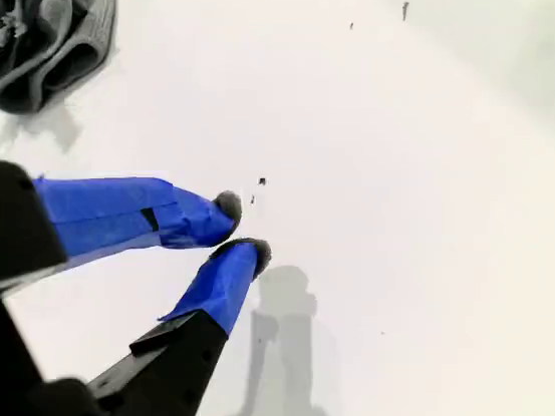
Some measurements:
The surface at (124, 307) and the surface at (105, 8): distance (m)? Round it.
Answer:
approx. 0.23 meters
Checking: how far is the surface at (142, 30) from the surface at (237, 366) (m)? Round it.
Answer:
approx. 0.22 meters
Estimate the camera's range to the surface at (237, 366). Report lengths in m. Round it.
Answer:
approx. 0.16 meters
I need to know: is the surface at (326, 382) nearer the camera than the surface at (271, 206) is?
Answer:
yes
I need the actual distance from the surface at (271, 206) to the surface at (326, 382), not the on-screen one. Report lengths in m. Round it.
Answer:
approx. 0.07 meters
